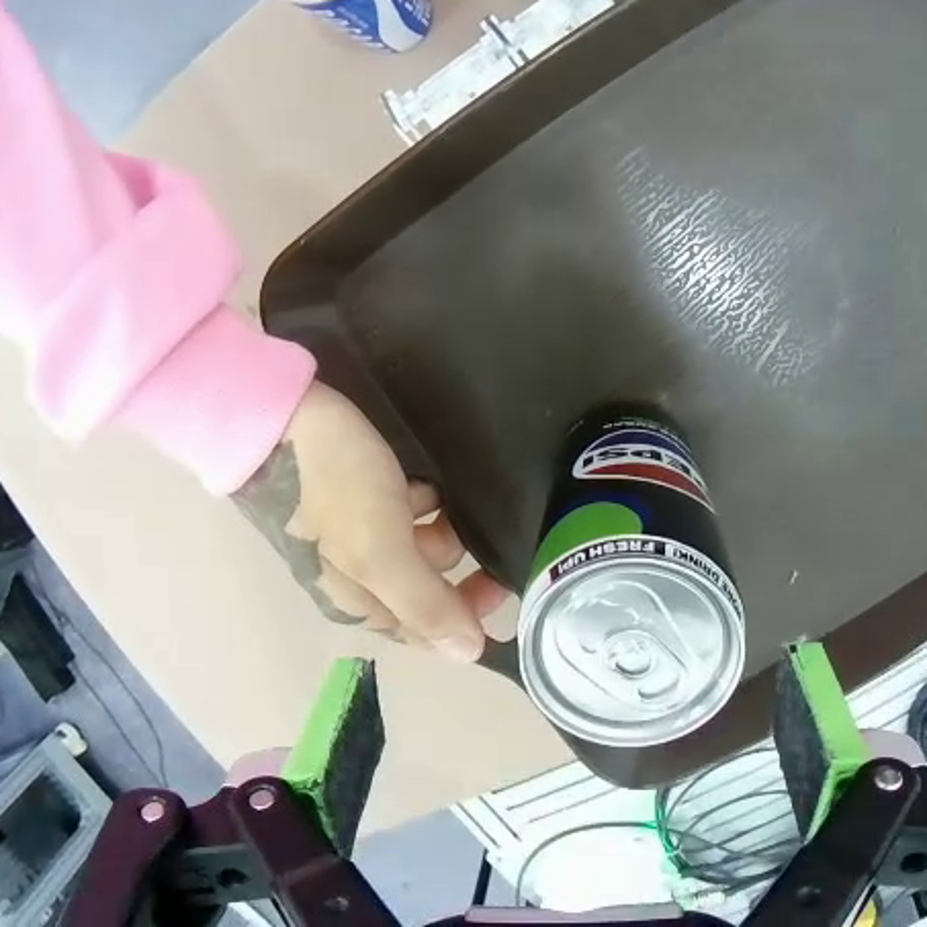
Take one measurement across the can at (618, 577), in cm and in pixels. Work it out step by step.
Real size ≈ 5.1 cm
Endpoints: (531, 577), (731, 577)
Size in the image = 731 - 531 = 200 px
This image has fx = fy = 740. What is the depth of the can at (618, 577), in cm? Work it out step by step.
Distance = focal length × real size / size in the image = 740 × 5.1 / 200 = 18.9 cm
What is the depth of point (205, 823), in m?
0.10
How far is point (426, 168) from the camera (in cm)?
26.1
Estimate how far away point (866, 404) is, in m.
0.27
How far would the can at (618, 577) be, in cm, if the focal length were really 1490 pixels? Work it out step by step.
Distance = focal length × real size / size in the image = 1490 × 5.1 / 200 = 38.0 cm
